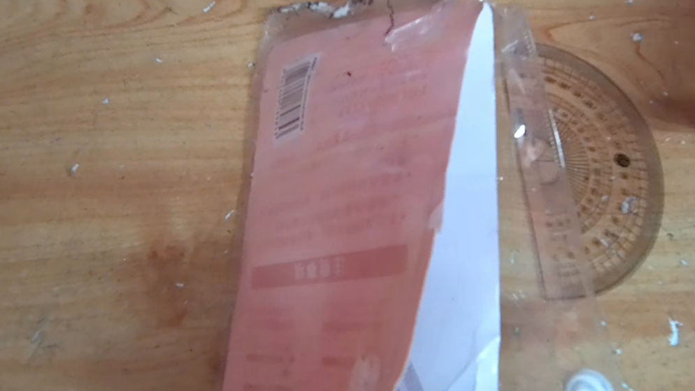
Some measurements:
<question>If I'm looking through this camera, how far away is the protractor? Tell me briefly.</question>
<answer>The distance from the camera to the protractor is 7.2 inches.</answer>
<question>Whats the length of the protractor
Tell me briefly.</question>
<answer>Tip to tip, the protractor measures about 3.1 inches.</answer>
